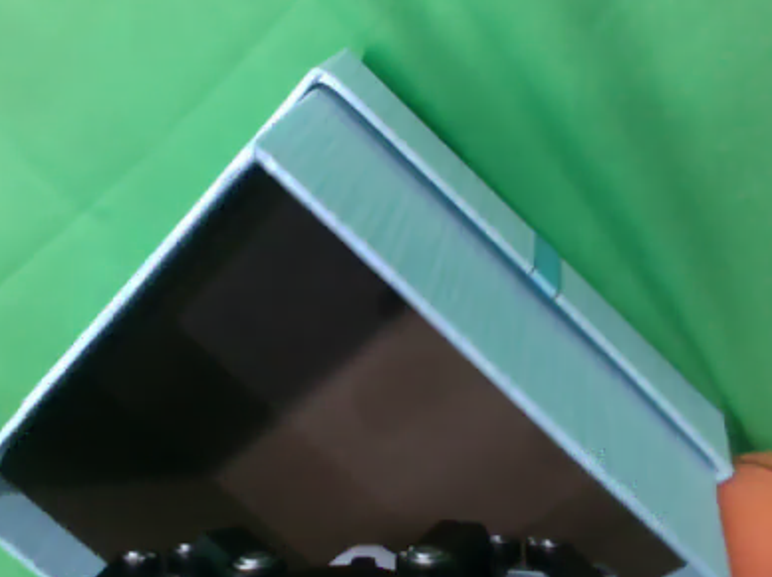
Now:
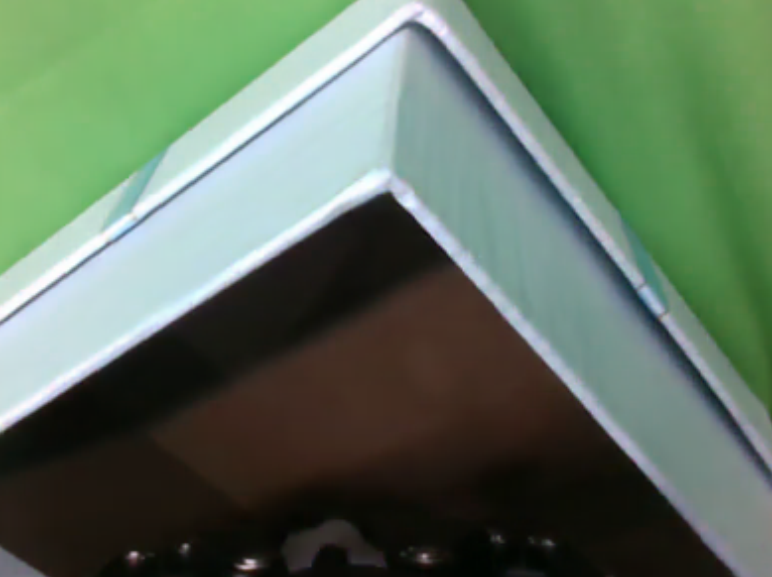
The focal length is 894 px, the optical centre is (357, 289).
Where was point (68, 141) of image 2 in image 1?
[131, 242]
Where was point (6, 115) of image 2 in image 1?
[89, 227]
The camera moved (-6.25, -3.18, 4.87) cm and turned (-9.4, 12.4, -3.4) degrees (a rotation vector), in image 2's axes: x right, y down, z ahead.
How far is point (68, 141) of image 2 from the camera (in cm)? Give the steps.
In image 1: (131, 242)
Lens distortion: small
With the camera's turn undone = (131, 242) rotated by (9.4, -12.4, 3.4) degrees = (-91, 60)
Shift in x = -91 - 68 = -159 px
Pixels from centre = -91 - 357 = -448 px
Depth = (focal length × move right - pixels from centre × move ahead) / shift = (894 × (-6.25) - (-448) × 4.87) / (-159) = (-5587.5 - (-2181.76)) / (-159) = -3405.74 / (-159) = 21.4 cm
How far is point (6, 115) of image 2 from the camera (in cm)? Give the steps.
In image 1: (89, 227)
Lens distortion: small
With the camera's turn undone = (89, 227) rotated by (9.4, -12.4, 3.4) degrees = (-143, 38)
Shift in x = -143 - 6 = -149 px
Pixels from centre = -143 - 357 = -500 px
Depth = (focal length × move right - pixels from centre × move ahead) / shift = (894 × (-6.25) - (-500) × 4.87) / (-149) = (-5587.5 - (-2435)) / (-149) = -3152.5 / (-149) = 21.2 cm
